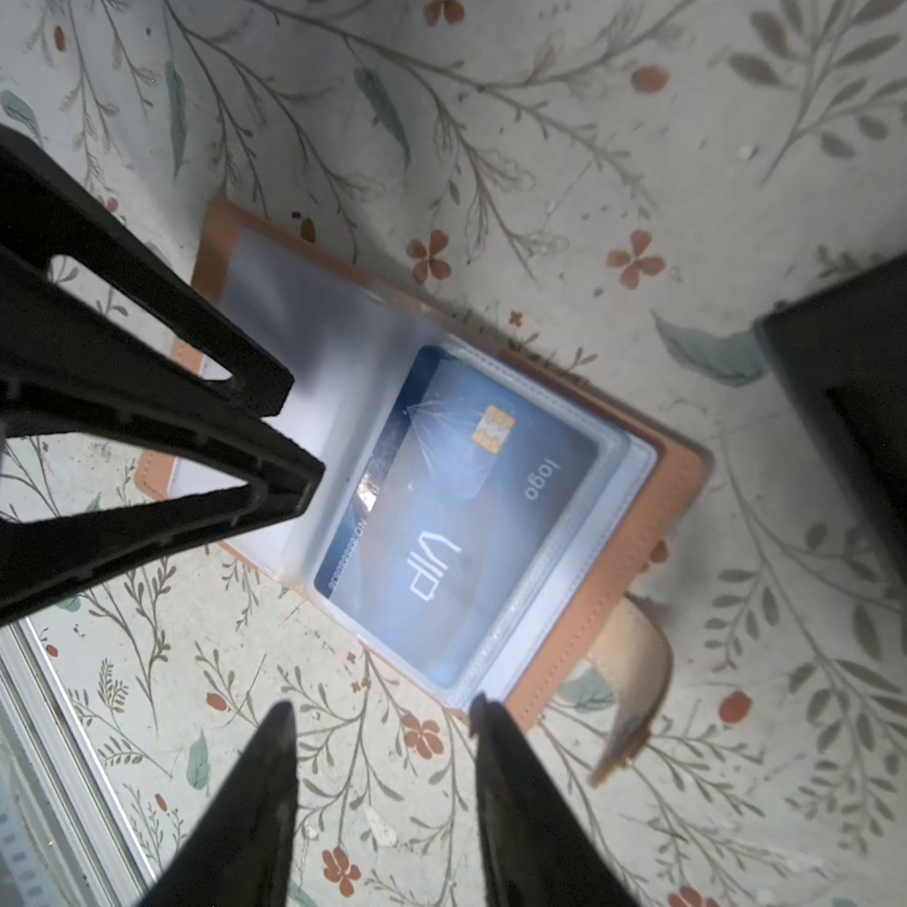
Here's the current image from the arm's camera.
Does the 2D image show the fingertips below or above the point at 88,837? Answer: above
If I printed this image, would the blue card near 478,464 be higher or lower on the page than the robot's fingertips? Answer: higher
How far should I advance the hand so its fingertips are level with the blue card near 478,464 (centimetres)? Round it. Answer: 6 centimetres
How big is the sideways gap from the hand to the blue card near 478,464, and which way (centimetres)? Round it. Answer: right by 2 centimetres
